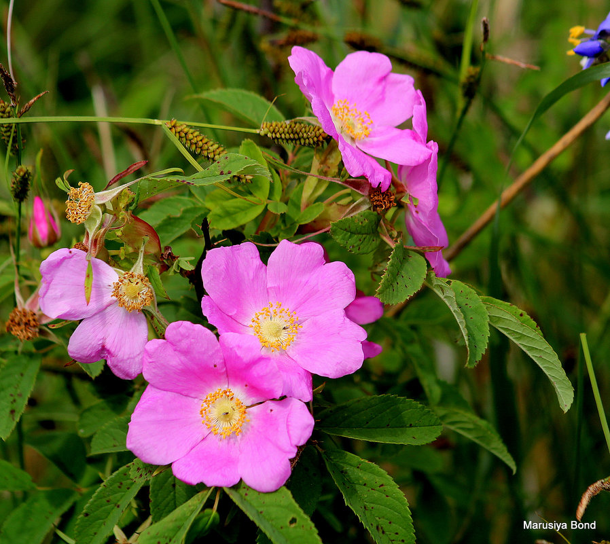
- depth from camera for the spot at (9, 374)
Options: 293 millimetres | 157 millimetres
- 293 millimetres
- How far from the camera would you say the spot at (317, 141) is?
Options: 273 millimetres | 387 millimetres | 193 millimetres | 136 millimetres
- 273 millimetres
- Looking at this photo, what's the depth of the green leaf at (382, 420)?
Options: 1172 millimetres | 570 millimetres | 277 millimetres
- 277 millimetres
- How far does the pink rose flower at (217, 411) lie from the point of view of this shot?
Options: 469 millimetres | 260 millimetres
- 260 millimetres
- Can you tell how far the pink flower on upper branch at (424, 197) is from the camera?
Options: 278 millimetres | 507 millimetres | 924 millimetres | 152 millimetres
- 278 millimetres
- I'm checking: the pink petal at (273, 443) further than 100 millimetres from the camera?
Options: Yes | No
- Yes
